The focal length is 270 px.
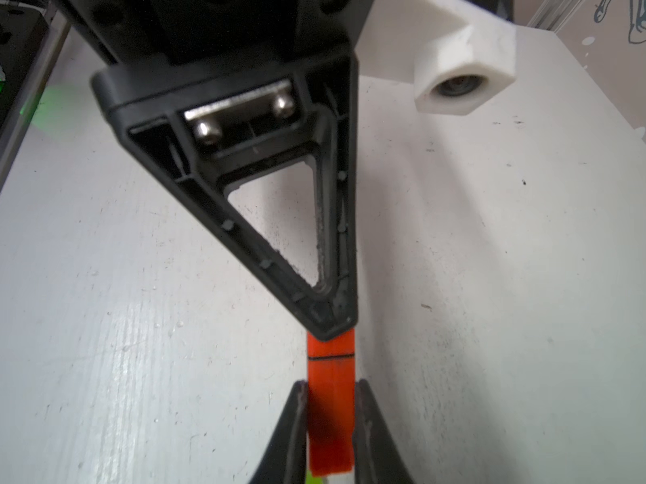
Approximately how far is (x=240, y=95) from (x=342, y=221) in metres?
0.042

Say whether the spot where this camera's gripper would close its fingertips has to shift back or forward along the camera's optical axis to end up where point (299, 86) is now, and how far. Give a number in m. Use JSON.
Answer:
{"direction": "back", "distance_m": 0.025}

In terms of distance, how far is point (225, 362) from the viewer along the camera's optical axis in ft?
0.545

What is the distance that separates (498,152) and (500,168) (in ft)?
0.078

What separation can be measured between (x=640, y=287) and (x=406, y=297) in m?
0.252

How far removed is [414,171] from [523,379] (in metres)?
0.181

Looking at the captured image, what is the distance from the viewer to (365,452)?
0.216ft

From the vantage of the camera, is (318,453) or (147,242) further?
(147,242)

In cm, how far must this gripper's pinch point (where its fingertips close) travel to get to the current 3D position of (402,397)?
10.3

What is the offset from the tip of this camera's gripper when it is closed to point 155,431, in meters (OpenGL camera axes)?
(-0.092, -0.044, -0.051)

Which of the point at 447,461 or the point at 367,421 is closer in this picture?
the point at 367,421

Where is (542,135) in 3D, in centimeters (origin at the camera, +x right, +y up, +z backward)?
(27.7, 12.6, -33.4)

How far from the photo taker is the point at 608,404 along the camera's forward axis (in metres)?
0.199

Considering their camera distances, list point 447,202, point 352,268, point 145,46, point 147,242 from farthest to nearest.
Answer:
point 447,202 > point 147,242 > point 352,268 > point 145,46

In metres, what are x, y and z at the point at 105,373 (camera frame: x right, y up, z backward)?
(-0.120, -0.068, -0.154)

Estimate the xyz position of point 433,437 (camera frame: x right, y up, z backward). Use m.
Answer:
(0.069, -0.113, -0.169)

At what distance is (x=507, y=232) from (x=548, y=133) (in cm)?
18.7

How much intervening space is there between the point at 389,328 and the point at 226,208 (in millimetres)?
155

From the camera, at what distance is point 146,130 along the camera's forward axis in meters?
0.062

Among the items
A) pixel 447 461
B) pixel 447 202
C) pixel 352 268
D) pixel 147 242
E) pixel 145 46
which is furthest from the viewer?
pixel 447 202

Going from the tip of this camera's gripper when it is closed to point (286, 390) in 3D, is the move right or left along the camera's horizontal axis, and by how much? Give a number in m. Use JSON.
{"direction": "left", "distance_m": 0.025}

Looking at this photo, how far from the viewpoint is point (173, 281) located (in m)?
0.180

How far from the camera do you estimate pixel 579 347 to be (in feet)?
0.708

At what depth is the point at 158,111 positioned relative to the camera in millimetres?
61

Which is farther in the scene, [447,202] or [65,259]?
[447,202]

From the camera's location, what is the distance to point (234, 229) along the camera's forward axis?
77 mm

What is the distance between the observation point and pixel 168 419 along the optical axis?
0.492 feet
